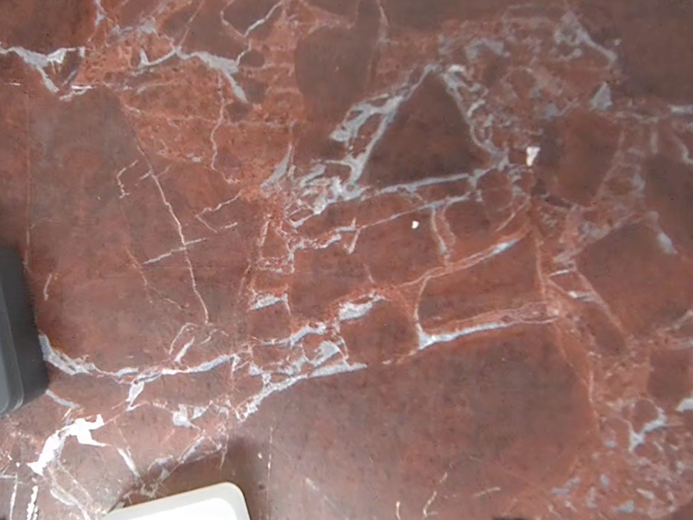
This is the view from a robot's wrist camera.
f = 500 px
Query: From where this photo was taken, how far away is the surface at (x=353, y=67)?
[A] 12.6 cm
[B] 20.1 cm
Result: B
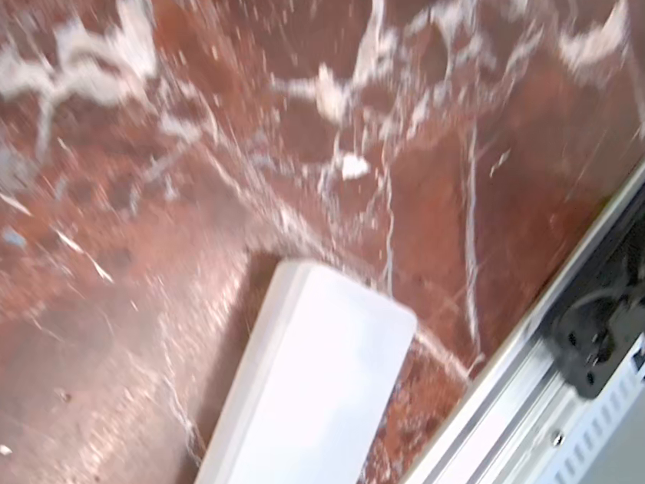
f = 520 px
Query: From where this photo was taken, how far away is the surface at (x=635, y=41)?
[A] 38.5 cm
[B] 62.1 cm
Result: A
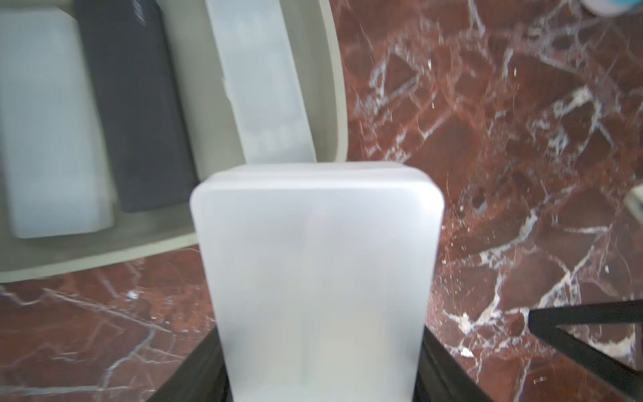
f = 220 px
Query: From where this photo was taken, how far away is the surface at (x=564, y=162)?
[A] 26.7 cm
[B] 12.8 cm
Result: A
